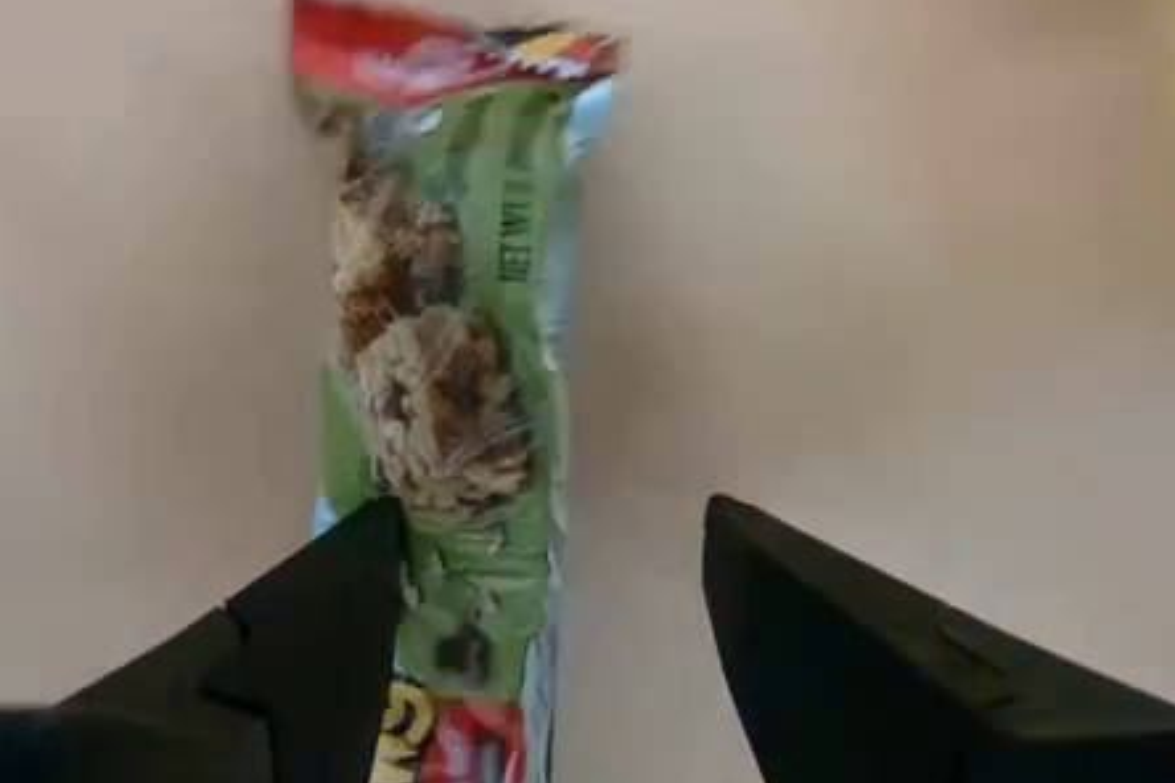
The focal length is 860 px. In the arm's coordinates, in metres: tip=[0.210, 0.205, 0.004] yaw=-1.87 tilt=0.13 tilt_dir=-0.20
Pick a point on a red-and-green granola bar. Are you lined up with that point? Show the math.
Red-and-green granola bar: at (461, 358)
Going straight down, the gripper lands at: (550, 528)
Offset right in the image ≈ -0.011 m
Offset up in the image ≈ 0.023 m
Image right, in the arm's axes = (cos(yaw), sin(yaw)) = (cos(-1.87), sin(-1.87)) = (-0.295, -0.956)
Image up, in the arm's axes = (-sin(yaw), cos(yaw)) = (0.956, -0.295)
Move = offset right × image right + offset up × image up = -0.011 × (-0.295, -0.956) + 0.023 × (0.956, -0.295) = (0.025, 0.004) m
Goal = tip + move = (0.210, 0.205) + (0.025, 0.004) = (0.235, 0.209) m
Length of the move = √(0.025² + 0.004²) = 0.025 m
Lined up (within 0.02 m)? 0.025 ≥ 0.02, so no
